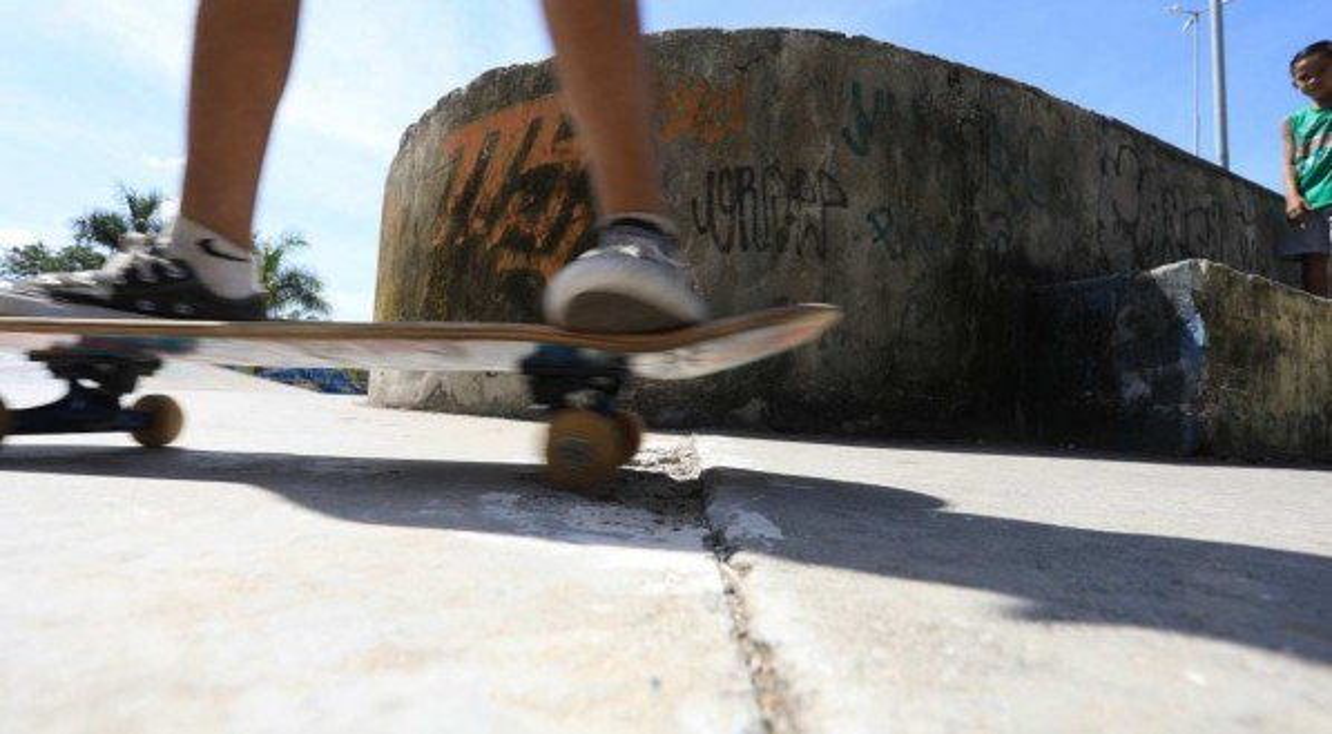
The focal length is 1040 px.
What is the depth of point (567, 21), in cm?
77.9
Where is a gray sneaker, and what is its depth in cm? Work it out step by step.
Position in the image: (625, 284)
Edges: (545, 293), (688, 277)
Size in pixels = sqrt((688 - 545)^2 + (293 - 277)^2) = 144 px
True size ≈ 10.3 cm
Distance from the camera = focal length * true size / size in pixels = 1040 * 10.3 / 144 = 74.4 cm
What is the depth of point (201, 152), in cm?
87.1
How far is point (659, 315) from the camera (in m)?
0.75
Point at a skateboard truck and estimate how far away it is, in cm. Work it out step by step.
Position in the image: (583, 413)
Edges: (565, 346), (601, 485)
Size in pixels = sqrt((601 - 565)^2 + (485 - 346)^2) = 144 px
True size ≈ 10.7 cm
Distance from the camera = focal length * true size / size in pixels = 1040 * 10.7 / 144 = 77.3 cm
